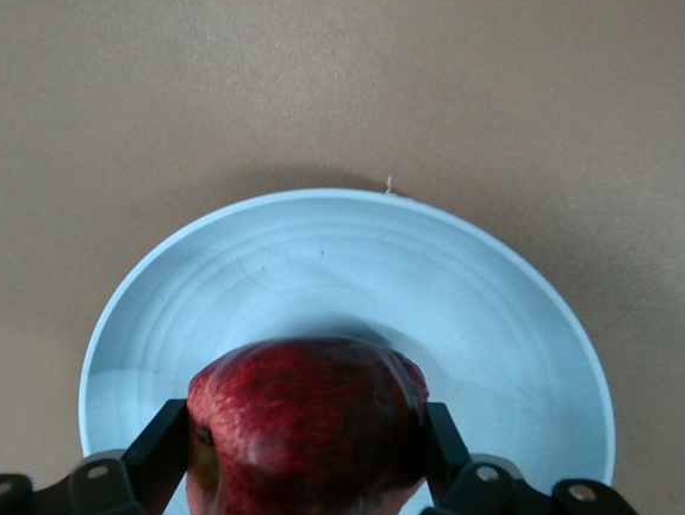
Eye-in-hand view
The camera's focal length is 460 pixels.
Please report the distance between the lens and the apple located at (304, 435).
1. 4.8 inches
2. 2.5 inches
1
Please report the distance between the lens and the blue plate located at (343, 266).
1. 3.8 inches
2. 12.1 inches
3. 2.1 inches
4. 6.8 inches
4
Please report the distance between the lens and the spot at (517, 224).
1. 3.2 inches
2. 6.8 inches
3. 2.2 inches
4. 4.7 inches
2
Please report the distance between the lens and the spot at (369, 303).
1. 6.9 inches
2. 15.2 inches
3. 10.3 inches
1
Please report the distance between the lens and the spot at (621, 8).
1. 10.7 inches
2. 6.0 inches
2
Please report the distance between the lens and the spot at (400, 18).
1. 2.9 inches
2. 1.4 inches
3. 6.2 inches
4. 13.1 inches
3
